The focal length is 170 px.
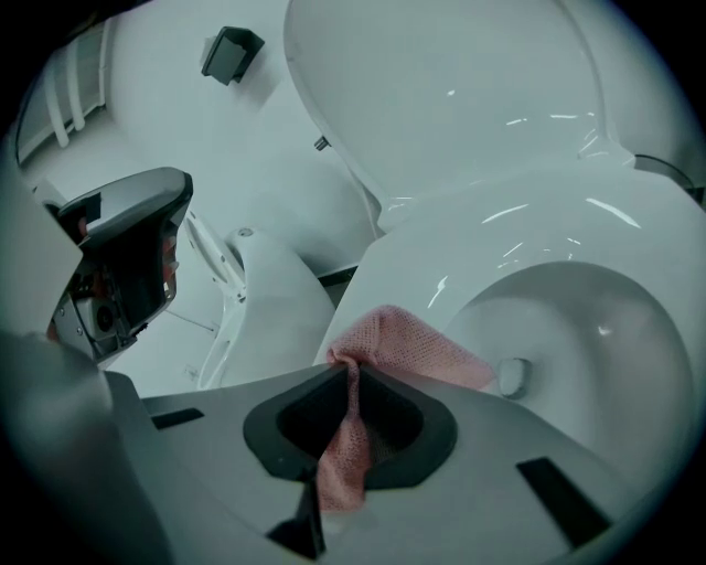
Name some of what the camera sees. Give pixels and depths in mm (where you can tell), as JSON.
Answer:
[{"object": "cloth", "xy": [410, 340], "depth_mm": 113}, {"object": "seat", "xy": [519, 225]}]

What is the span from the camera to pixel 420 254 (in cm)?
14.5

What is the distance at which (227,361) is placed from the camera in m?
0.375

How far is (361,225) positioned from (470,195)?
54.3cm

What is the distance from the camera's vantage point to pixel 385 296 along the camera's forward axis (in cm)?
13.7

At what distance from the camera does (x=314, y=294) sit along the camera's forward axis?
64.6cm

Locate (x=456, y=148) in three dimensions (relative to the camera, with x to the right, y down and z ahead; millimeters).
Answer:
(120, -155, 146)

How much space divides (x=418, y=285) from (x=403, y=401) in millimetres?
93

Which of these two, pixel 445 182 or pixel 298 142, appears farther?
pixel 298 142

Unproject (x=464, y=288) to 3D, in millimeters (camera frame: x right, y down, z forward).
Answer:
(91, 6, 121)

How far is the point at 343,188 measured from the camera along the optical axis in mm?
565

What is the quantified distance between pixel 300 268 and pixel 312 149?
434mm

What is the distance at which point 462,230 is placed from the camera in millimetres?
140

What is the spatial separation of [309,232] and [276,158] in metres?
0.363

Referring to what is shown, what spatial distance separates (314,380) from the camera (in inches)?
3.09

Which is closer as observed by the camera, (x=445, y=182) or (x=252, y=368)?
(x=445, y=182)

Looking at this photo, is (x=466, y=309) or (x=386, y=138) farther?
(x=386, y=138)

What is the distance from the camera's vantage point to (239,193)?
701 mm
